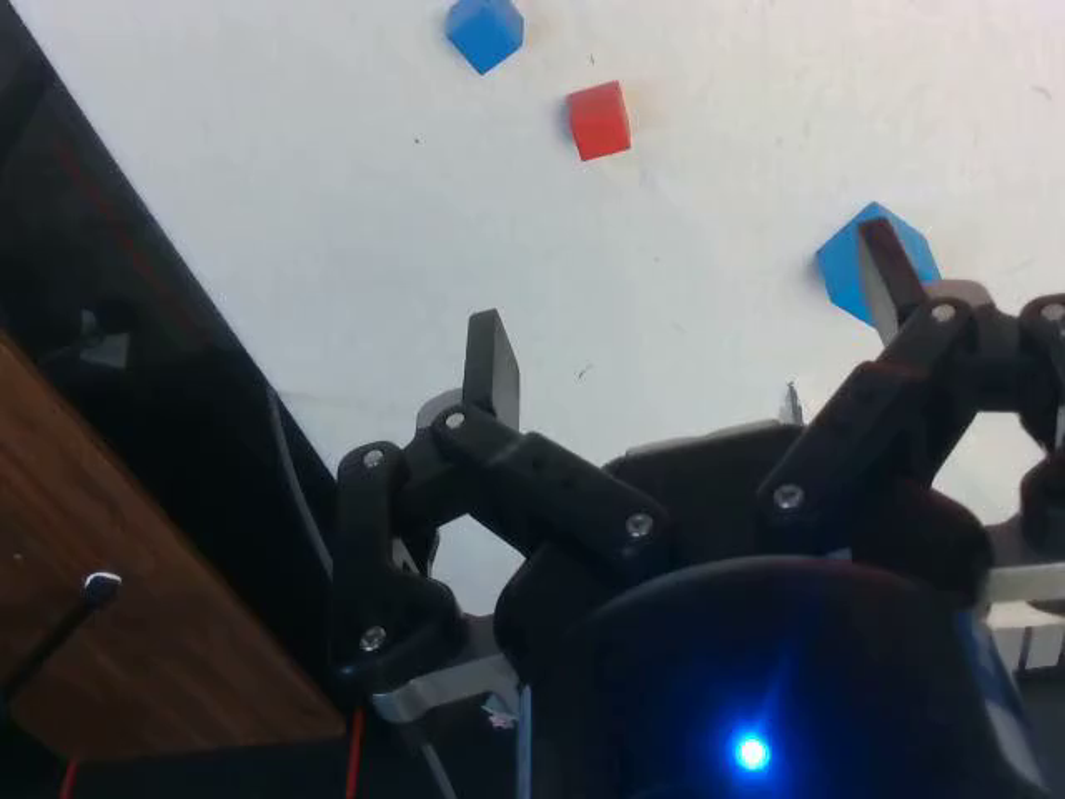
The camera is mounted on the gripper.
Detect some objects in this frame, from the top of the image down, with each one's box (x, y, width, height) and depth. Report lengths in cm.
- blue cube: [446, 0, 78, 75]; 52.4 cm
- red cube: [567, 82, 64, 78]; 56.1 cm
- blue cube: [817, 201, 123, 125]; 64.5 cm

